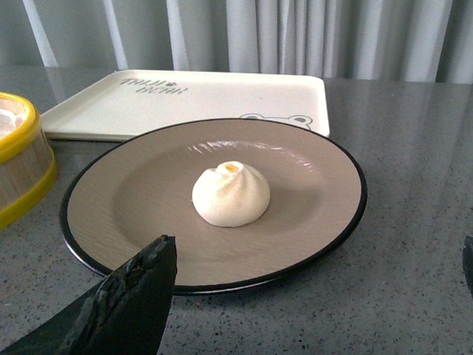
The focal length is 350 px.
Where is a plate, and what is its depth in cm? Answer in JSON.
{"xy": [134, 216], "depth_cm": 26.9}
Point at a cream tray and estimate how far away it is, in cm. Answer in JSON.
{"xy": [220, 96], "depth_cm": 57.4}
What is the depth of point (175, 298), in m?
0.235
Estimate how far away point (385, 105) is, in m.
0.574
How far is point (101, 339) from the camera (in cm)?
6.6
